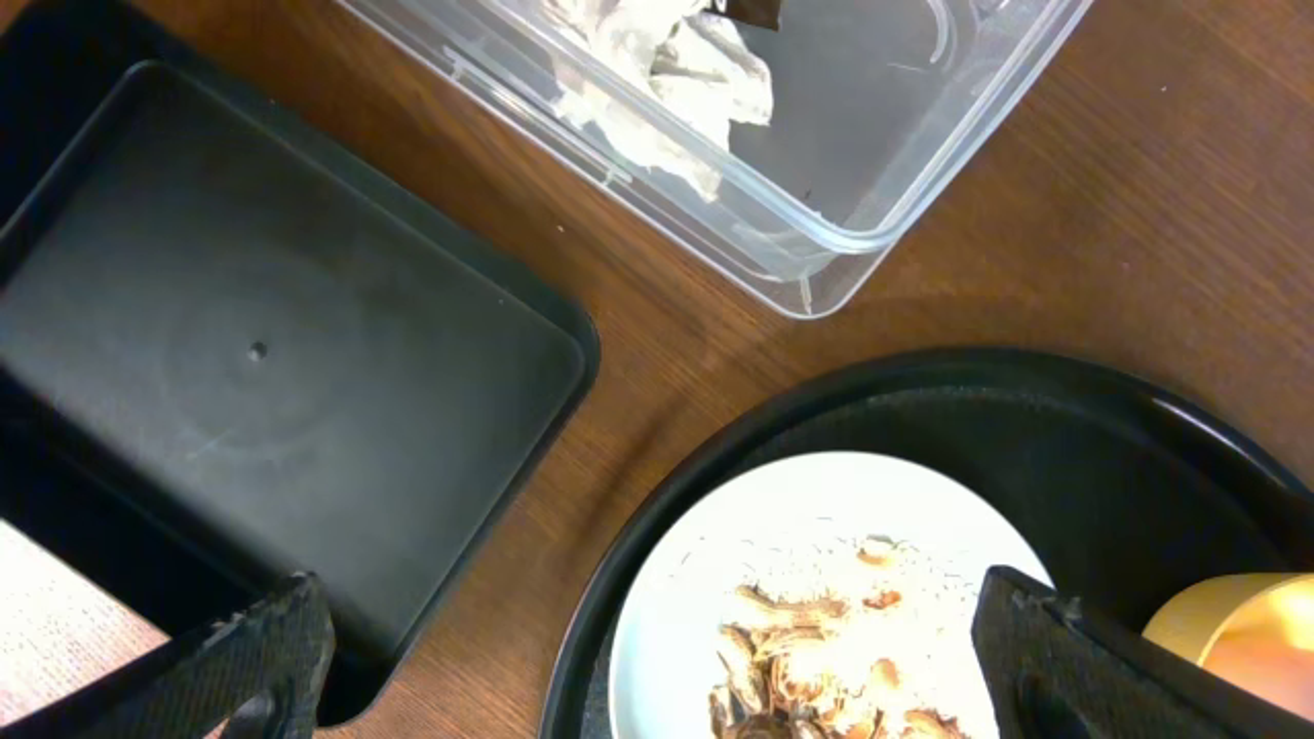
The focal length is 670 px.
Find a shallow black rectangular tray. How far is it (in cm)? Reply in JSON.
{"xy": [298, 376], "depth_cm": 29.2}
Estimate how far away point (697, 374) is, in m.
0.297
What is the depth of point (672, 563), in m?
0.276
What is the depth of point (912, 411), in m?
0.292
